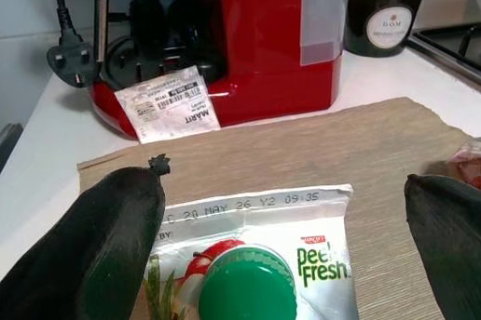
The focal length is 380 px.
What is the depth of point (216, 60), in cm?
35.3
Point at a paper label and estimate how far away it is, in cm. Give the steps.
Location: (169, 106)
Edges: (130, 122), (208, 96)
Size in the image = √((208 − 130)² + (122 − 96)²) = 82 px
True size ≈ 7.3 cm
Distance = focal length × true size ÷ size in the image = 380 × 7.3 ÷ 82 = 33.8 cm
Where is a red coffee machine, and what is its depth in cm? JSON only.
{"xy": [257, 22], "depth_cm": 32.5}
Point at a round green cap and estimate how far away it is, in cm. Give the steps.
Location: (247, 300)
Edges: (199, 301), (295, 301)
Size in the image = 295 − 199 = 96 px
True size ≈ 2.8 cm
Distance = focal length × true size ÷ size in the image = 380 × 2.8 ÷ 96 = 11.1 cm
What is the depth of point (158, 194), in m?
0.099
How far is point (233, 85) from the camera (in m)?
0.355
